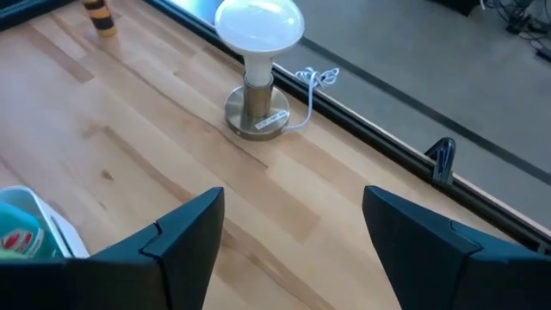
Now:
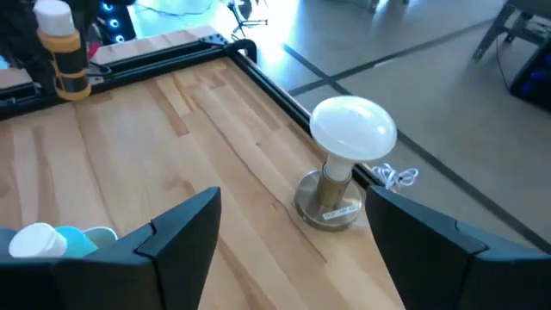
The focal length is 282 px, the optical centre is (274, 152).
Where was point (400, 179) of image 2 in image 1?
[323, 79]
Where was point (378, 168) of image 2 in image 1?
[300, 72]
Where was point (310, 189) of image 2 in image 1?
[238, 105]
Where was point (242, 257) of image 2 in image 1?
[185, 184]
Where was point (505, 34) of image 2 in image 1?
out of view
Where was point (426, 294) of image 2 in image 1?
on the gripper
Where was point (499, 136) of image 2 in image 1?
[410, 38]
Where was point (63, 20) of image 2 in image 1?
out of view
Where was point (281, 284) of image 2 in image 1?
[229, 197]
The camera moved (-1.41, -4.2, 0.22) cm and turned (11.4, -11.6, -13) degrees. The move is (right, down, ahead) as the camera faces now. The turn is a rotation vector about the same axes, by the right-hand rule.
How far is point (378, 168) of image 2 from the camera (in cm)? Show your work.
Same point in image 1: (300, 72)
Lens distortion: small
Without the rotation = (300, 72) rotated by (-11.4, 11.6, 13) degrees = (369, 142)
Shift in y = 142 - 168 = -26 px
Pixels from centre = 142 - 152 = -10 px
Depth = (focal length · move down - pixels from centre · move ahead) / shift = (282 · (-4.2) - (-10) · 0.22) / (-26) = (-1184.4 - (-2.2)) / (-26) = -1182.2 / (-26) = 45.5 cm
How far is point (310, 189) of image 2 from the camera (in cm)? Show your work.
Same point in image 1: (238, 105)
Lens distortion: small
Without the rotation = (238, 105) rotated by (-11.4, 11.6, 13) degrees = (300, 161)
Shift in y = 161 - 189 = -28 px
Pixels from centre = 161 - 152 = 9 px
Depth = (focal length · move down - pixels from centre · move ahead) / shift = (282 · (-4.2) - 9 · 0.22) / (-28) = (-1184.4 - 1.98) / (-28) = -1186.38 / (-28) = 42.4 cm
